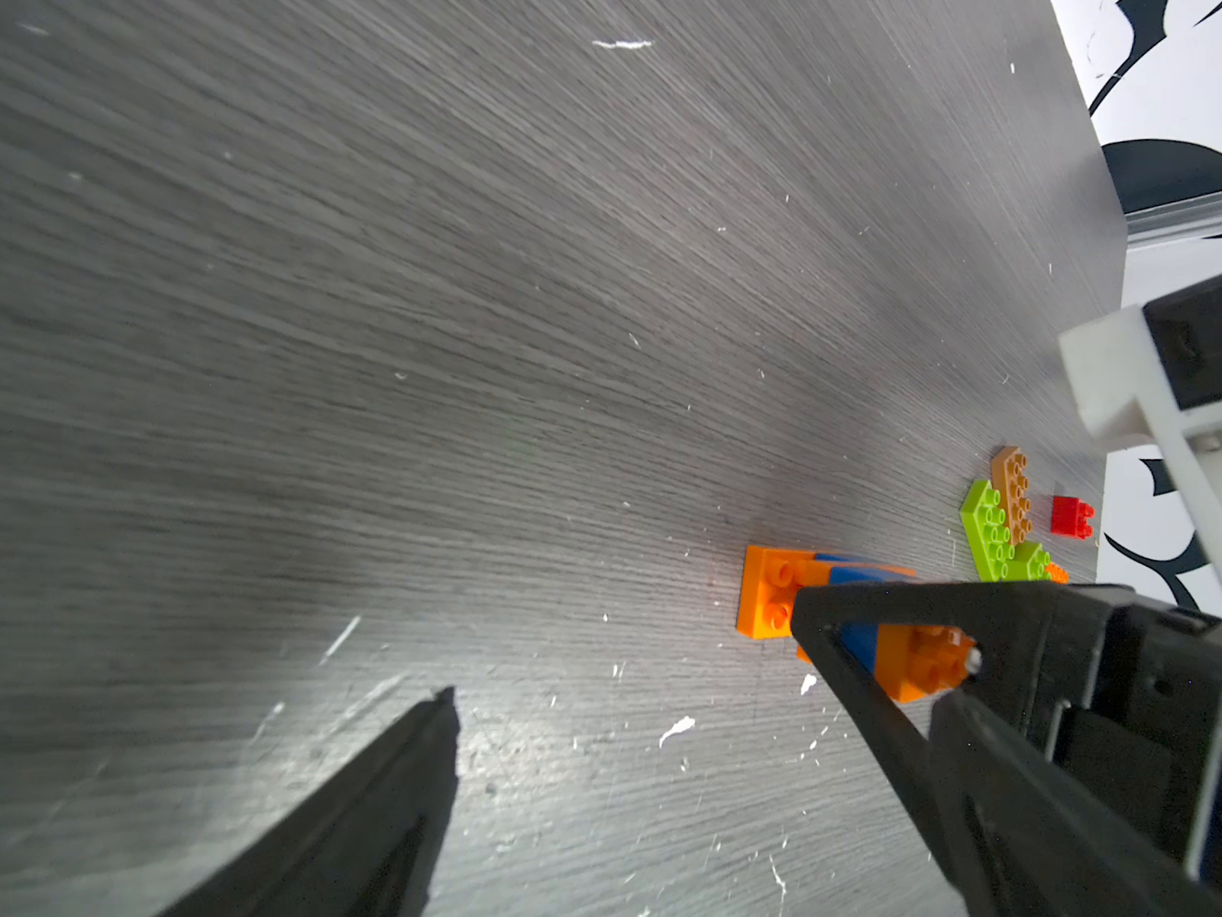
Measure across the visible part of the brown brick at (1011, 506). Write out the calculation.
Actual size ≈ 6.9 cm
Edge pixels: (1007, 445), (1014, 544)
Apparent size = √((1014 − 1007)² + (544 − 445)²) = 99 px
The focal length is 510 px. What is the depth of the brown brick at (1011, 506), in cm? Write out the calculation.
Depth = focal length × actual size ÷ apparent size = 510 × 6.9 ÷ 99 = 35.5 cm
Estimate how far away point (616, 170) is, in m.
0.163
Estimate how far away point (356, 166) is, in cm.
11.8
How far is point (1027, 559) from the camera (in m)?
0.374
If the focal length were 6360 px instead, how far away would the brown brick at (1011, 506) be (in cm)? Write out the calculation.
Depth = focal length × actual size ÷ apparent size = 6360 × 6.9 ÷ 99 = 443.3 cm
